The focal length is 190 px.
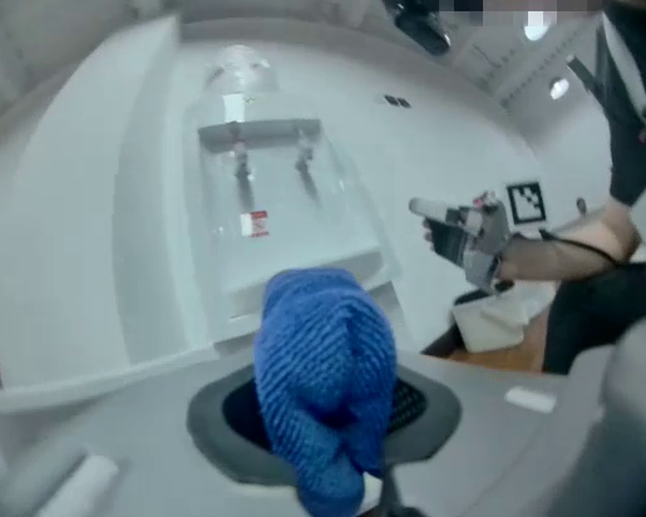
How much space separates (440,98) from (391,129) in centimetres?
112.7

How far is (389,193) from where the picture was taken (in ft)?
2.489

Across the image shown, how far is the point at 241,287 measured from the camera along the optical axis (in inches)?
8.10

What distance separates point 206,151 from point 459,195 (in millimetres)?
1222

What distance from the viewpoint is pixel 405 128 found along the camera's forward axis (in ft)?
3.082

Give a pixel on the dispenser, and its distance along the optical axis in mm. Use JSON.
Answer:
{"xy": [267, 221], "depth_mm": 285}

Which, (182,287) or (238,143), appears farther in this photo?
(182,287)

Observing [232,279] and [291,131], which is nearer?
[232,279]

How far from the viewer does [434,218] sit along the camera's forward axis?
0.826 ft

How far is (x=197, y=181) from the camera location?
23.6cm

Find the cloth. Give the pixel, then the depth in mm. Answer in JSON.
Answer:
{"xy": [324, 392], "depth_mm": 57}

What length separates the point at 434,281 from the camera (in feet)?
2.385

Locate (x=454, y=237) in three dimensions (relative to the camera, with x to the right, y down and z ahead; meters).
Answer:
(0.192, -0.029, 0.246)

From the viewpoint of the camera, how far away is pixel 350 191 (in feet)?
1.093

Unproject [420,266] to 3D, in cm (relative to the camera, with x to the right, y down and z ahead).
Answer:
(39.5, 3.4, 72.3)

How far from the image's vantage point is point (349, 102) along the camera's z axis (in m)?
0.853

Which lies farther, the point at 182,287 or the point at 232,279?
the point at 182,287

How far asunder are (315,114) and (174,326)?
60.5 centimetres

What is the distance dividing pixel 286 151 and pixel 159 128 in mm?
642
